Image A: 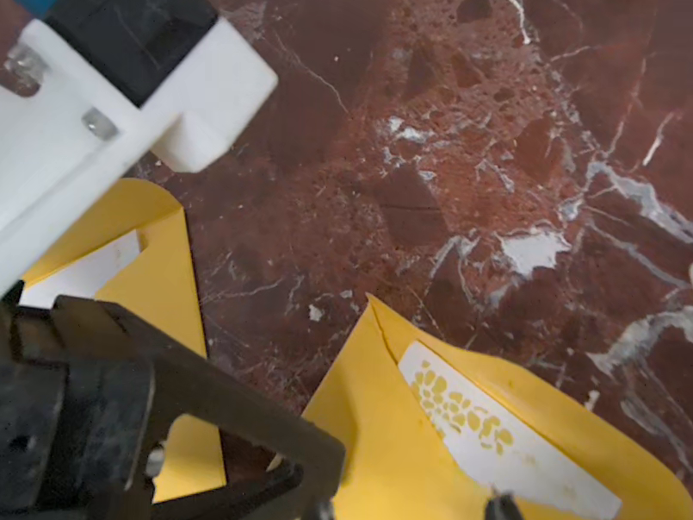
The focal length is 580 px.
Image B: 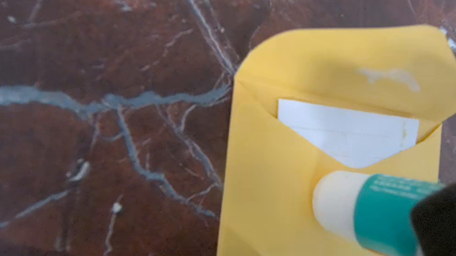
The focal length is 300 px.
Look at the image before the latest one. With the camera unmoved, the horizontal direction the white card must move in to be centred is left.
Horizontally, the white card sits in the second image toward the right.
